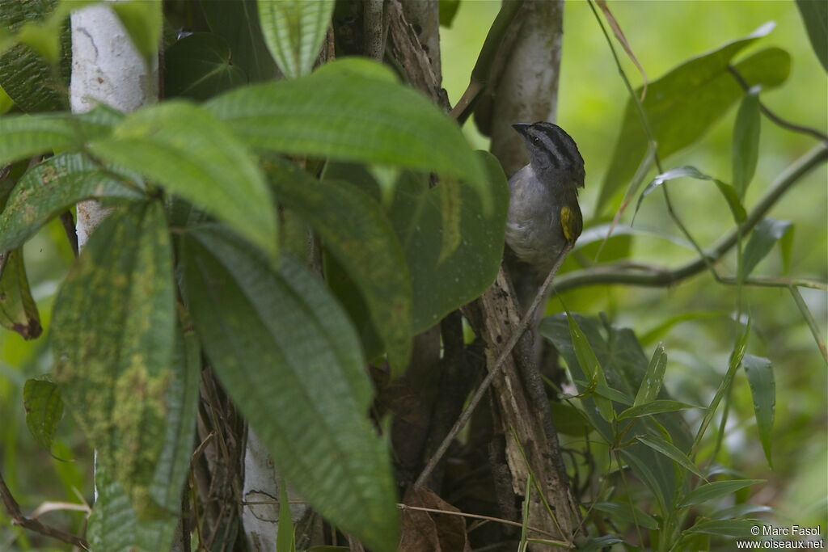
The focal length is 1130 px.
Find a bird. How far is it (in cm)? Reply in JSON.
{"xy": [545, 197], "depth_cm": 71.6}
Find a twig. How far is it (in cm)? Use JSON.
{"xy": [492, 371], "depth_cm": 62.8}
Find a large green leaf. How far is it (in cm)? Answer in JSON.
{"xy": [121, 345], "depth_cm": 45.9}
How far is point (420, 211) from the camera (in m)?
0.558
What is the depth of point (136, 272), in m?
0.460
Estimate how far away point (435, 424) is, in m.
0.706
